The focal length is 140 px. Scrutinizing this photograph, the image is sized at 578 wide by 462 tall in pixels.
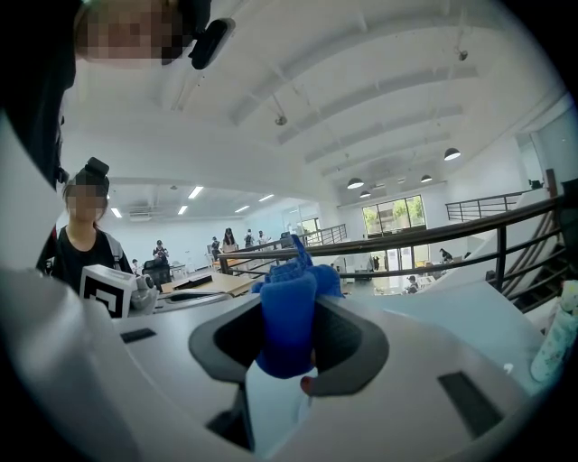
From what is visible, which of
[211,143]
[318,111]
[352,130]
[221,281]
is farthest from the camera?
[352,130]

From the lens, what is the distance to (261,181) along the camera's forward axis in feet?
10.60

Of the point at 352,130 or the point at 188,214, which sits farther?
the point at 188,214

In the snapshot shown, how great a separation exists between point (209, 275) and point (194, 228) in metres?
4.59

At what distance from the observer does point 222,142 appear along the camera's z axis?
8.158ft

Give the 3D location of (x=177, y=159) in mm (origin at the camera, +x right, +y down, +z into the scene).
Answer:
(-1913, -1119, 1808)

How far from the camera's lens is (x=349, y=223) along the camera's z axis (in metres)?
6.58

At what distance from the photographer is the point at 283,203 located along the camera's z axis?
6253 mm

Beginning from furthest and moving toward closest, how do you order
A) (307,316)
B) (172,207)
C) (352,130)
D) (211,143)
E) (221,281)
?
(172,207) > (352,130) > (211,143) > (221,281) > (307,316)

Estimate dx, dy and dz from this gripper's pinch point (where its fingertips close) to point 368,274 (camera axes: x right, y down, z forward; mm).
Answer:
(574, 309, 725)

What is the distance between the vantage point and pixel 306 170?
16.304 feet

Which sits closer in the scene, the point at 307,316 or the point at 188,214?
the point at 307,316

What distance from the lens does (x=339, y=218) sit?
22.143ft

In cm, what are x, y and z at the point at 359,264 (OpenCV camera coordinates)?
(381.2, 218.2, 642.2)

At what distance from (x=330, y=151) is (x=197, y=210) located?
565.2 centimetres

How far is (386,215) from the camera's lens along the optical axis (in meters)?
5.63

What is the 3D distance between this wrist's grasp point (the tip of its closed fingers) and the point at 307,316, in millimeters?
34

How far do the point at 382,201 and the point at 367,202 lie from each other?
30.19 inches

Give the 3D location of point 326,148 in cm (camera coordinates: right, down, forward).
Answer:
(133.8, -259.5, 418.1)

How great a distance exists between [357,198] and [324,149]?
3.27 meters

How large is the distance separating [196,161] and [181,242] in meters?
3.92

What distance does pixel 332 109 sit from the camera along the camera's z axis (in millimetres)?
2555

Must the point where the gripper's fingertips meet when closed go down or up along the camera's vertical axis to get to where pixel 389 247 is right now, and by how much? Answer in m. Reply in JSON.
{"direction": "down", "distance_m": 0.100}

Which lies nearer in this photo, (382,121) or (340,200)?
(382,121)

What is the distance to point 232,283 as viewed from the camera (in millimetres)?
1266

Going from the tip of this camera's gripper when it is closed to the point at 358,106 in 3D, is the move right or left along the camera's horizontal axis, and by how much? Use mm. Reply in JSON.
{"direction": "right", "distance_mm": 1740}

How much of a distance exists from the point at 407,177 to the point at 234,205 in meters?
8.18
